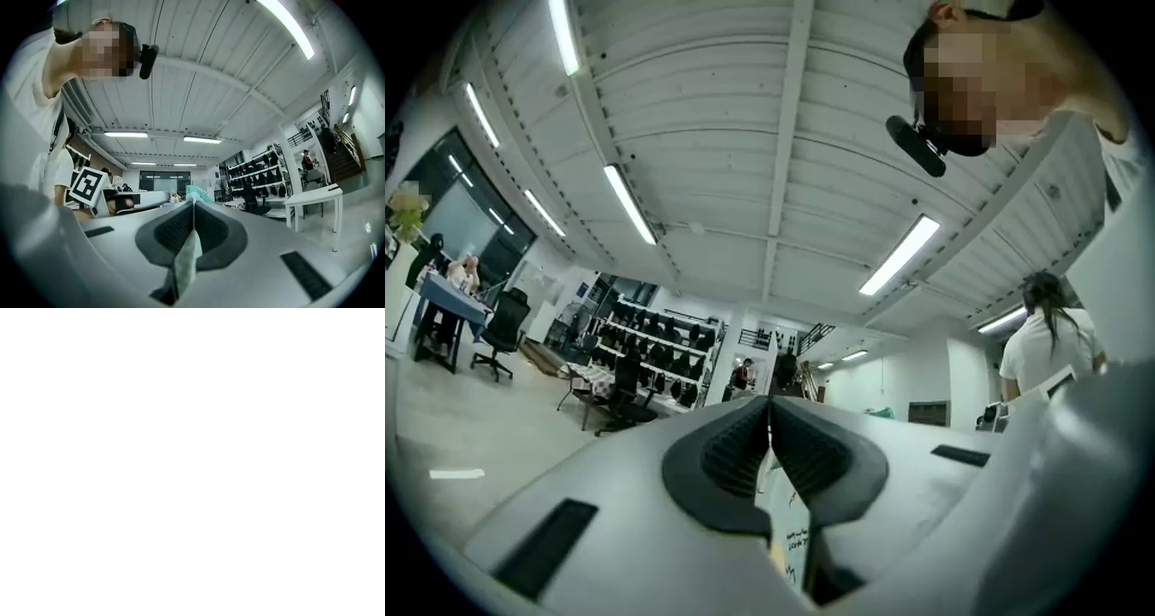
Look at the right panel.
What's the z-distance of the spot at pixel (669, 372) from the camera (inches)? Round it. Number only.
91
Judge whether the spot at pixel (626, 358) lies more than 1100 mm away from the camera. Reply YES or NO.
YES
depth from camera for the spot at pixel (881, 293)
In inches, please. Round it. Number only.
107
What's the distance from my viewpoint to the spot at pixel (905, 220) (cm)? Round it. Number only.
155
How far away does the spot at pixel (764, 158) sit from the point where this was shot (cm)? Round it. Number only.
138
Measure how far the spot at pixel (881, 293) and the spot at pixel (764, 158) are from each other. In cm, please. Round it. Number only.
257
